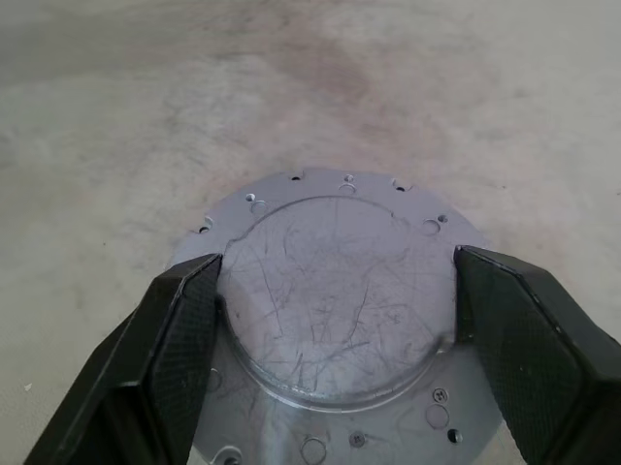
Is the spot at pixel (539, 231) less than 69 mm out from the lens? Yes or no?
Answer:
no
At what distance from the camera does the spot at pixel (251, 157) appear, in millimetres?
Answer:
175
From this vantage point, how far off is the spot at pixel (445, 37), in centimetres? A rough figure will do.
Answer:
22
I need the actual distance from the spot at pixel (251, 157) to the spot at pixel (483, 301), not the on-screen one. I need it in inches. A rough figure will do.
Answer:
5
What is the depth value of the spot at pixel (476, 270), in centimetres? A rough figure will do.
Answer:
9
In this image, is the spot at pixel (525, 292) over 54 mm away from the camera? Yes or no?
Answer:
yes
